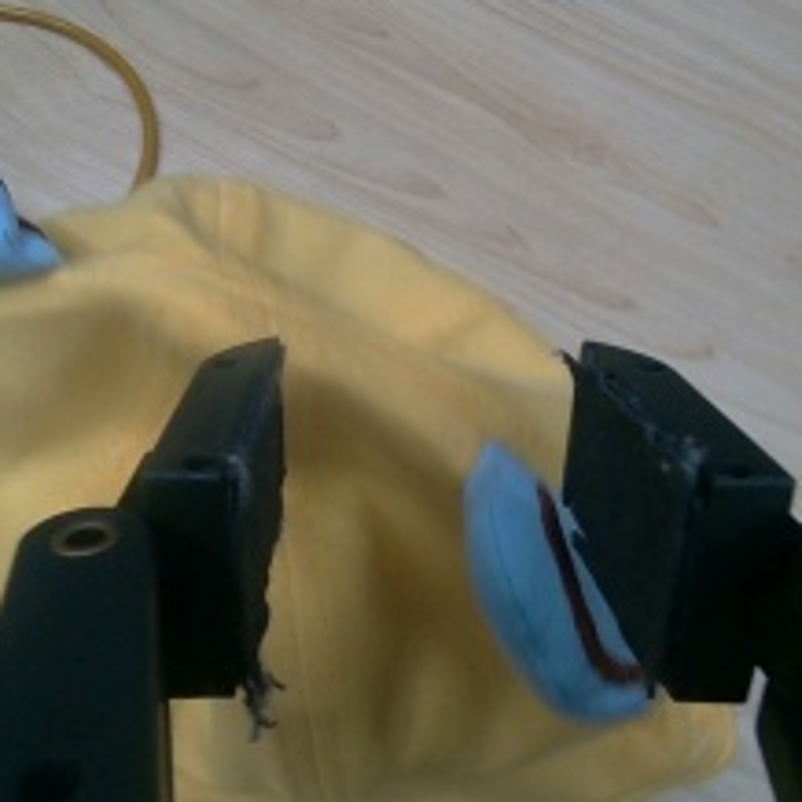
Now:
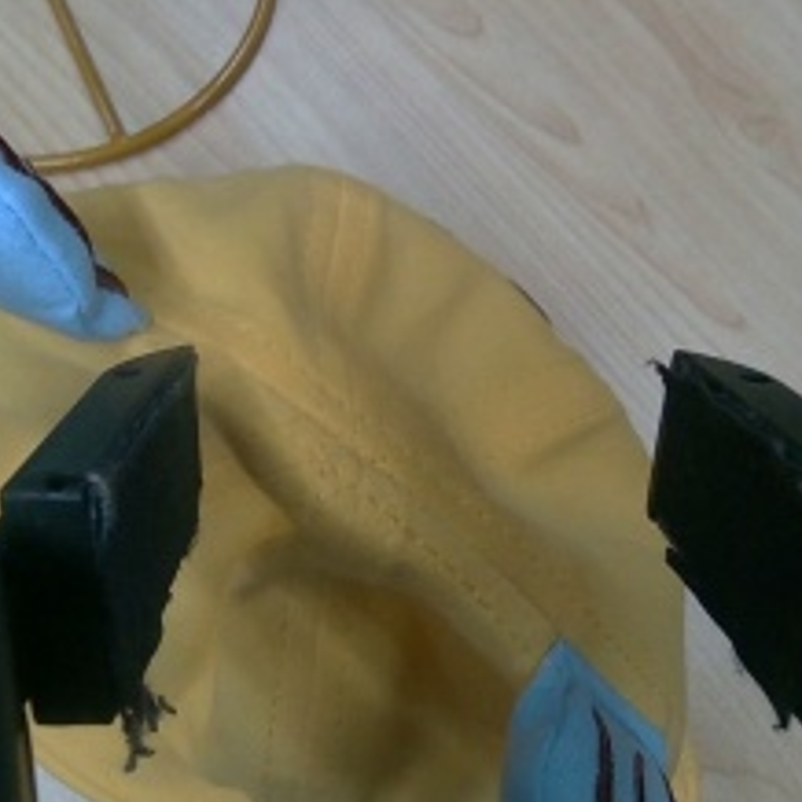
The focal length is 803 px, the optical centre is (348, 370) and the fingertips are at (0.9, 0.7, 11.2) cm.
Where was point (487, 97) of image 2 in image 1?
[355, 179]
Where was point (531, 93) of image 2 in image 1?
[392, 168]
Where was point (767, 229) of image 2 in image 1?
[624, 226]
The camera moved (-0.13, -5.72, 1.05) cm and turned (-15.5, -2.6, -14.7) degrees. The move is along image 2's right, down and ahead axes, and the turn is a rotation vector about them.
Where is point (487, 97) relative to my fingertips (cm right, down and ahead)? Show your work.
Match in image 1: (355, 179)
Lens distortion: small
Corrected for the turn = (355, 179) rotated by (15.5, 2.6, 14.7) degrees = (478, -57)
Disparity in y = -57 - 97 = -154 px
Pixels from centre = -57 - 370 = -427 px
Depth = (focal length * move down - pixels from centre * move ahead) / disparity = (803 * (-5.72) - (-427) * 1.05) / (-154) = (-4593.16 - (-448.35)) / (-154) = -4144.81 / (-154) = 26.9 cm
Right of the camera = (x - centre x) * depth / focal length = (487 - 348) * 26.9 / 803 = 4.7 cm
Down from the camera = (y - centre y) * depth / focal length = (97 - 370) * 26.9 / 803 = -9.1 cm
Offset = (right, down, depth) - fingertips = (4.7, -9.1, 26.9) - (0.9, 0.7, 11.2) = (3.8, -9.8, 15.7) cm
Between the fingers? no
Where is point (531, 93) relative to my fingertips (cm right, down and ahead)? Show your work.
Match in image 1: (392, 168)
Lens distortion: small
Corrected for the turn = (392, 168) rotated by (15.5, 2.6, 14.7) degrees = (521, -60)
Disparity in y = -60 - 93 = -153 px
Pixels from centre = -60 - 370 = -430 px
Depth = (focal length * move down - pixels from centre * move ahead) / disparity = (803 * (-5.72) - (-430) * 1.05) / (-153) = (-4593.16 - (-451.5)) / (-153) = -4141.66 / (-153) = 27.1 cm
Right of the camera = (x - centre x) * depth / focal length = (531 - 348) * 27.1 / 803 = 6.2 cm
Down from the camera = (y - centre y) * depth / focal length = (93 - 370) * 27.1 / 803 = -9.3 cm
Offset = (right, down, depth) - fingertips = (6.2, -9.3, 27.1) - (0.9, 0.7, 11.2) = (5.3, -10.0, 15.9) cm
Between the fingers? no
